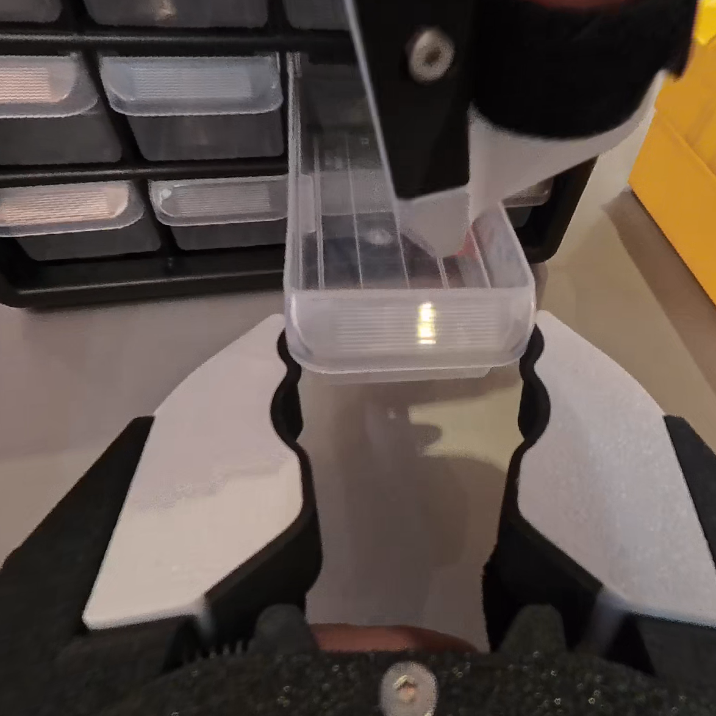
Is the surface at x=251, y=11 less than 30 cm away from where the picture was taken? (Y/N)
Y
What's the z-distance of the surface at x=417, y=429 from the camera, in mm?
207
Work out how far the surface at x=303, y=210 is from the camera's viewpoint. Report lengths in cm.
13.5
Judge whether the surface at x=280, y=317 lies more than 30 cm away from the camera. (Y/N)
N
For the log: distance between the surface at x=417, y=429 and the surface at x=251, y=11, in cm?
16.0
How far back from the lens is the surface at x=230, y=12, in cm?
16.1
